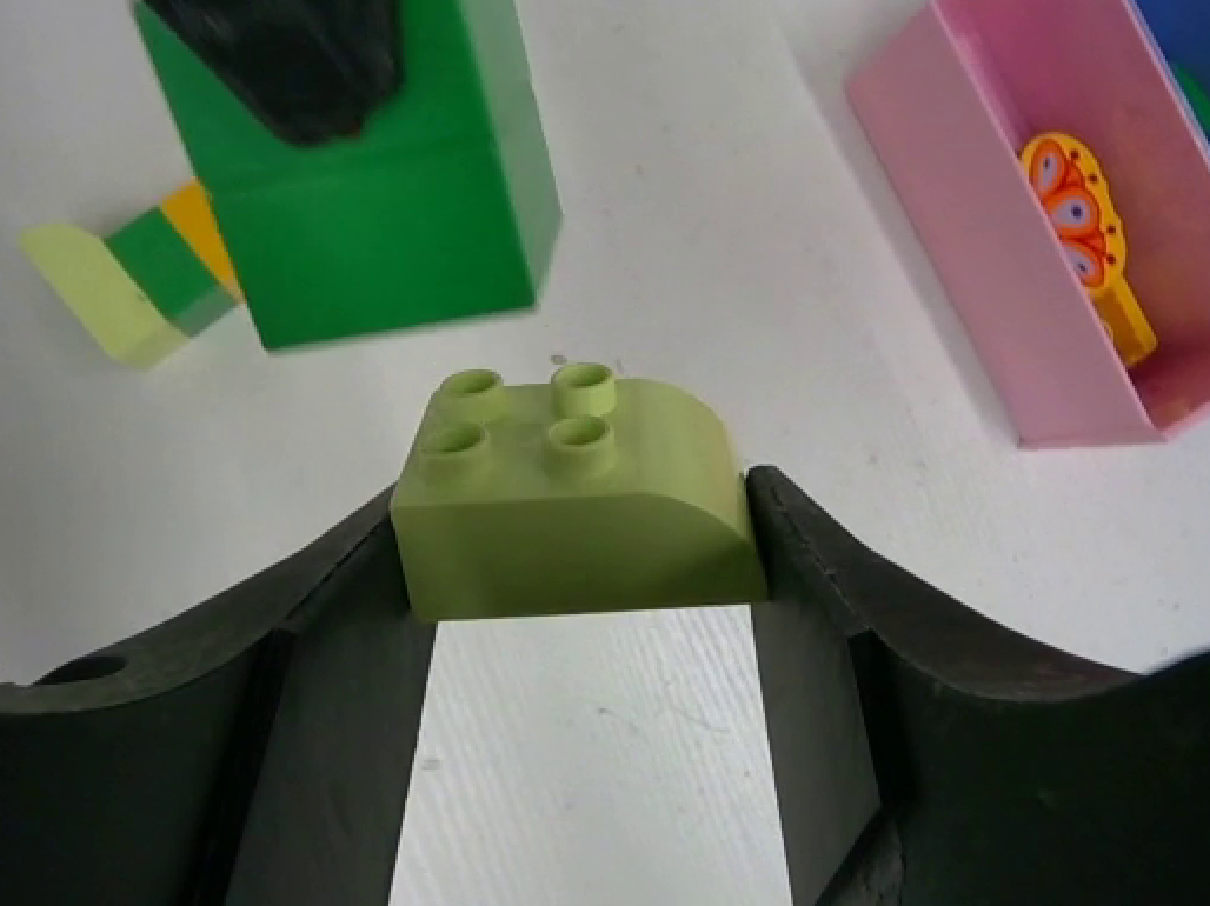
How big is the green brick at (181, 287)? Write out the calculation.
True span: about 3.9 cm
Edges: (130, 224), (211, 324)
Apparent span = sqrt((211 - 130)^2 + (324 - 224)^2) = 129 px
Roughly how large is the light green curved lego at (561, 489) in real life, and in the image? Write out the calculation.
True span: about 4.8 cm
Edges: (393, 498), (743, 480)
Apparent span = sqrt((743 - 393)^2 + (498 - 480)^2) = 350 px
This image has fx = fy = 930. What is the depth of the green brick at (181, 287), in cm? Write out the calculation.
Distance = focal length * true span / apparent span = 930 * 3.9 / 129 = 28.1 cm
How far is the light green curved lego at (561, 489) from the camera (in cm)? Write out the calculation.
Distance = focal length * true span / apparent span = 930 * 4.8 / 350 = 12.8 cm
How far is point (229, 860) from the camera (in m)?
0.070
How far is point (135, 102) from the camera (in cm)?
31.8
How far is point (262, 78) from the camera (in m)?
0.084
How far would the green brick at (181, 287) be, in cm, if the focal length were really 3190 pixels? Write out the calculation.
Distance = focal length * true span / apparent span = 3190 * 3.9 / 129 = 96.4 cm
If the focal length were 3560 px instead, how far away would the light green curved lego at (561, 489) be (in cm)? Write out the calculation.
Distance = focal length * true span / apparent span = 3560 * 4.8 / 350 = 48.8 cm
